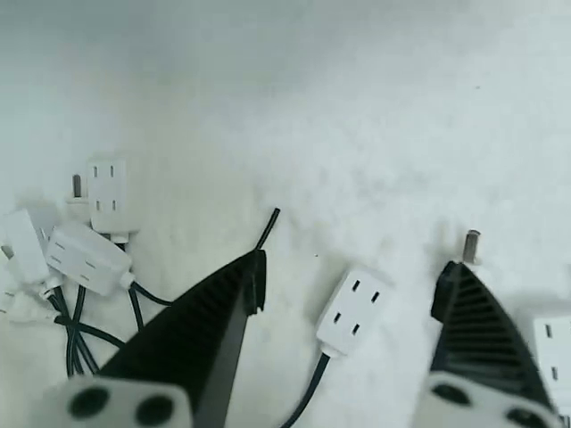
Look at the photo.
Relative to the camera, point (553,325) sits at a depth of 0.211 metres.
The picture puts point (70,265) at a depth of 0.274 metres.
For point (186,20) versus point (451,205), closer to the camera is point (451,205).
